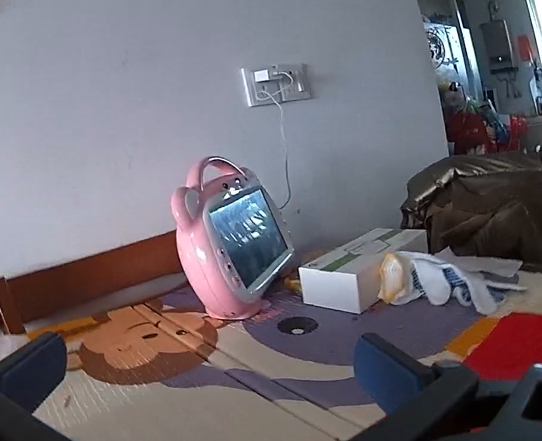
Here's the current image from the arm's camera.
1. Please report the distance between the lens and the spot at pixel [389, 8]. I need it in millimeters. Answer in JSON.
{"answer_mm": 1207}
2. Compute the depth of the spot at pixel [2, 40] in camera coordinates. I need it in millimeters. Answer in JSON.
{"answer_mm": 617}
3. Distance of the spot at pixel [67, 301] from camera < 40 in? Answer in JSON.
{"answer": true}
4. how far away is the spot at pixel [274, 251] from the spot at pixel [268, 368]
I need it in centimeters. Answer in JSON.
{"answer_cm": 28.3}
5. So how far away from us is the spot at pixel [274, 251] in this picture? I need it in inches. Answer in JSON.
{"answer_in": 27.9}
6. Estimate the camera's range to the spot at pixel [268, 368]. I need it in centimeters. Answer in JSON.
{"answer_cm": 44.6}
